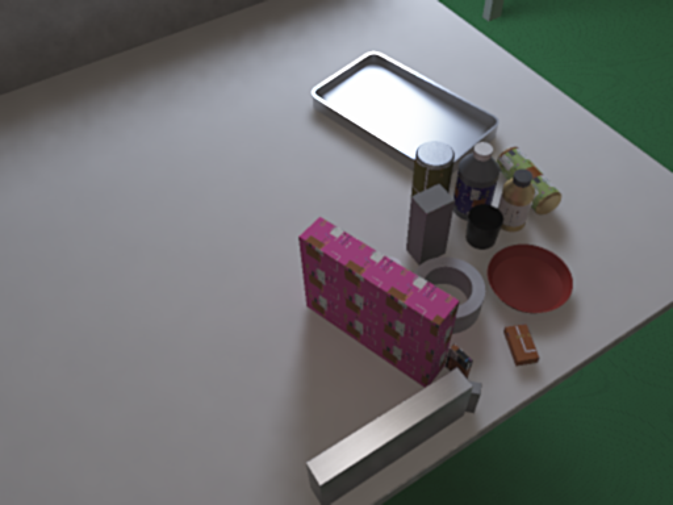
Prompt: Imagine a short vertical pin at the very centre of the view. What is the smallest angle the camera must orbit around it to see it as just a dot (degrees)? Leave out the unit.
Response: 38

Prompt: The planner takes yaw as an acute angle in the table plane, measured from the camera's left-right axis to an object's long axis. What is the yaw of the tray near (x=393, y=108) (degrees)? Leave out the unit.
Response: 44

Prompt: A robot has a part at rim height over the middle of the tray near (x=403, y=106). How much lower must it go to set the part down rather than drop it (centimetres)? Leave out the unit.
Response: 3

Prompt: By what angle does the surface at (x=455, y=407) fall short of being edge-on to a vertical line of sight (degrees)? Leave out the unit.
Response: 0

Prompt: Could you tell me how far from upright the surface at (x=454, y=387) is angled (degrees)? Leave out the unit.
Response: 89

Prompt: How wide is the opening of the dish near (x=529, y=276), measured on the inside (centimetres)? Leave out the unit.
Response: 13

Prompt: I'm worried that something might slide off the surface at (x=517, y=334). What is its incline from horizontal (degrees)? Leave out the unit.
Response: 1

